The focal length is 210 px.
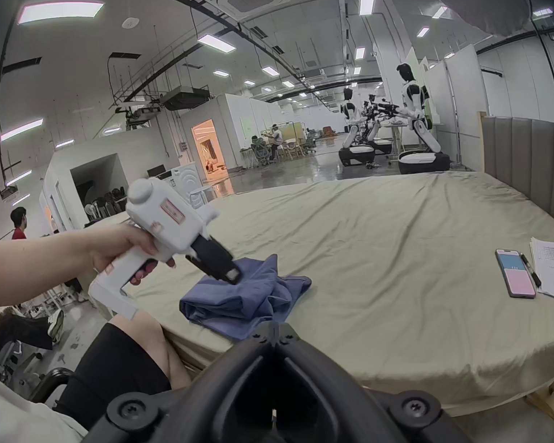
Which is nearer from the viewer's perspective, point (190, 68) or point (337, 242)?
point (337, 242)

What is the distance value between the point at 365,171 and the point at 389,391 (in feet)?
11.743

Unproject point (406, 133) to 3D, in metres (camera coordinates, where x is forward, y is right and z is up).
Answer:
(4.431, 3.383, 2.351)

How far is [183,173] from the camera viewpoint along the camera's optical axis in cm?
289.3

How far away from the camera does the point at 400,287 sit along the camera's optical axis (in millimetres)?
347

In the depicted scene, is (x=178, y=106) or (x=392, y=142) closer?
(x=392, y=142)

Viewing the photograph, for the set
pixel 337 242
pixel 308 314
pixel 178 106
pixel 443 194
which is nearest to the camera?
pixel 308 314

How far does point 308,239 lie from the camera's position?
0.618m

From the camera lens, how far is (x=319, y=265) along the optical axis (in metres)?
0.485

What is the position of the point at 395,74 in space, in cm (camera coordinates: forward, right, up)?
(429.7, 336.5, 425.6)

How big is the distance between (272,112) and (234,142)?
2.316m

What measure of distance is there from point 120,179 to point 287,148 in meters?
6.172

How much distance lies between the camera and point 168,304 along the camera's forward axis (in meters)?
0.459

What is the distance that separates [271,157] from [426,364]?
781.7cm

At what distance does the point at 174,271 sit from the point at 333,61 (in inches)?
370.90

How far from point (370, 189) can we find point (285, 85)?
28.613ft

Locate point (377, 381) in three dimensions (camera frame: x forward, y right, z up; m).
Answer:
(0.204, 0.143, -0.218)

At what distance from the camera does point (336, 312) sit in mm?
337

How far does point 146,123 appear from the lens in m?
6.635

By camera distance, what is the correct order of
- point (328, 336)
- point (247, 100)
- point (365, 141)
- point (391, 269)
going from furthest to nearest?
point (247, 100) → point (365, 141) → point (391, 269) → point (328, 336)

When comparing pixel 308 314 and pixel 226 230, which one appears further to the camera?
pixel 226 230

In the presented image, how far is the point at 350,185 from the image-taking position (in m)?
1.052

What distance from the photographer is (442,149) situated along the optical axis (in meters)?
3.028
